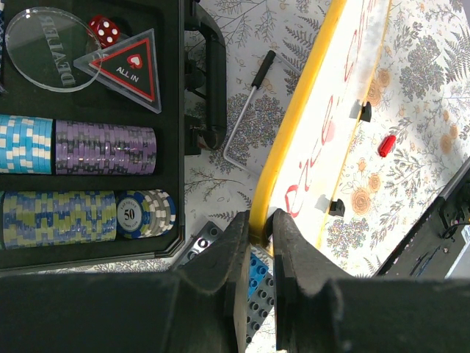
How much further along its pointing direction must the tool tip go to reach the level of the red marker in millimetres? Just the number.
284

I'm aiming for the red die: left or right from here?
left

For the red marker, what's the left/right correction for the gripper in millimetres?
right 190

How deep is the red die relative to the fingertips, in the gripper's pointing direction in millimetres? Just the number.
165

